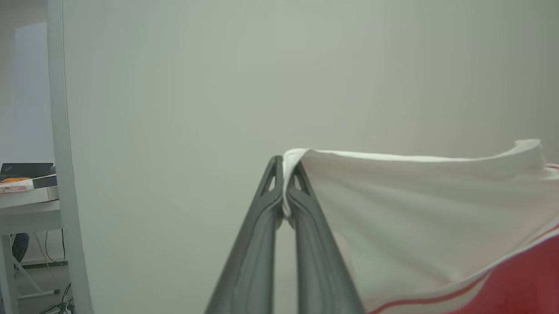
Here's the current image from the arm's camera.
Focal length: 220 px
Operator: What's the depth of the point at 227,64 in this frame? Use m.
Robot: Roughly 0.253m from the viewpoint.
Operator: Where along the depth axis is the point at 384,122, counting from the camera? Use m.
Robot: Around 0.257m.
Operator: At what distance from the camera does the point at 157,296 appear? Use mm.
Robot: Somewhere near 254mm.
